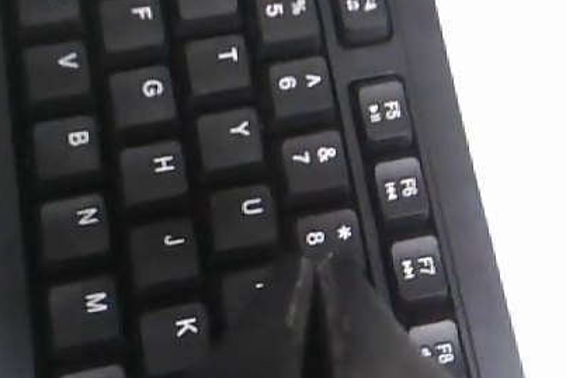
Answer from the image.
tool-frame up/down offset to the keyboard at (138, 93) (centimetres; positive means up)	3
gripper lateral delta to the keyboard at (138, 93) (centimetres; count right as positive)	-4
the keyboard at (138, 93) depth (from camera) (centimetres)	16
